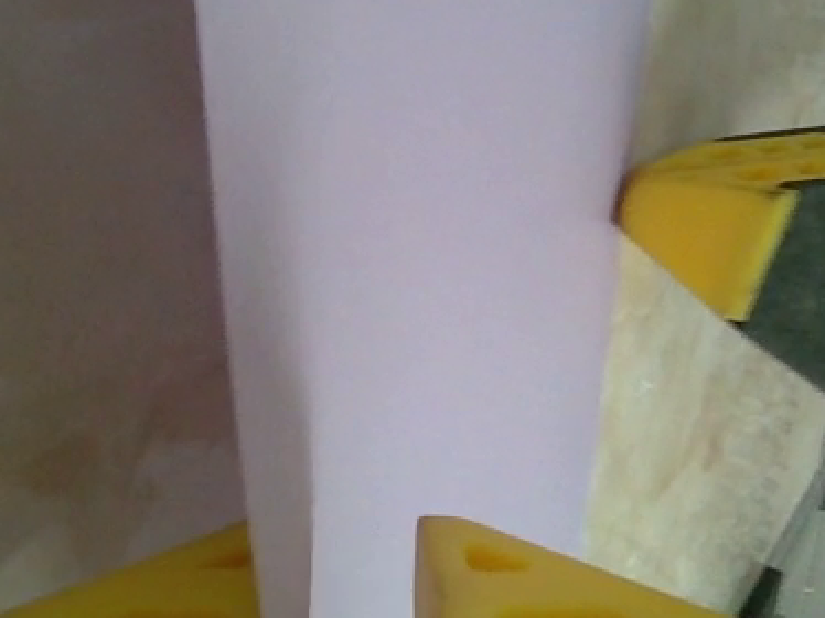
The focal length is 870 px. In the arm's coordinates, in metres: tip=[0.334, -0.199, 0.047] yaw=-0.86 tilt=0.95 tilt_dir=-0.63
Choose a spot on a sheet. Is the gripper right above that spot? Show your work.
Sheet: at (418, 146)
Where the gripper would land: (159, 463)
Gap right in the image ≈ 0.054 m
Gap up in the image ≈ 0.035 m
Image right, in the arm's axes = (cos(yaw), sin(yaw)) = (cos(-0.86), sin(-0.86)) = (0.652, -0.758)
Image up, in the arm's axes = (-sin(yaw), cos(yaw)) = (0.758, 0.652)
Move = gap right × image right + gap up × image up = 0.054 × (0.652, -0.758) + 0.035 × (0.758, 0.652) = (0.062, -0.018) m
Target = tip + move = (0.334, -0.199) + (0.062, -0.018) = (0.396, -0.217) m
Length of the move = √(0.062² + (-0.018)²) = 0.065 m
Lined up (within 0.02 m)? 0.065 ≥ 0.02, so no
